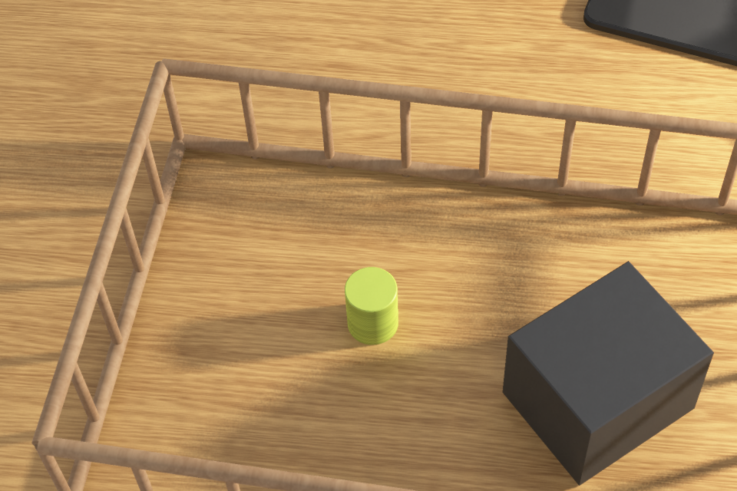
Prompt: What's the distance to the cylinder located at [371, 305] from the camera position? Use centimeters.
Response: 80.0 centimetres

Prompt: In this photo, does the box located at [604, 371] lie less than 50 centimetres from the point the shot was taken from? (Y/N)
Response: N

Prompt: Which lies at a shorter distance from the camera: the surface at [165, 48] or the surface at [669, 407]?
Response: The surface at [669, 407]

